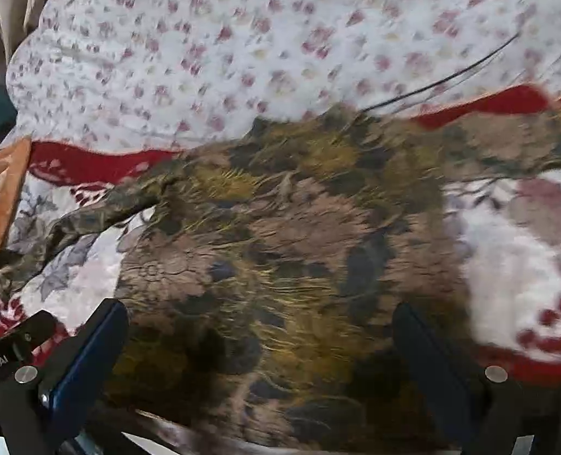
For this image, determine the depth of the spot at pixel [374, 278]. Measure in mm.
Roughly 328 mm
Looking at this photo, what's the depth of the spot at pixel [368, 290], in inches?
Roughly 12.7 in
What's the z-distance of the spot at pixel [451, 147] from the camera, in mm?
Roughly 432 mm
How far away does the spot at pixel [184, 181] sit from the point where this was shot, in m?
Roughly 0.489 m
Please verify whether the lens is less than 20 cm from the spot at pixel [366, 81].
No
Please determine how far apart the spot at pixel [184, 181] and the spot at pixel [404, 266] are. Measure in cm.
Roughly 33.4 cm
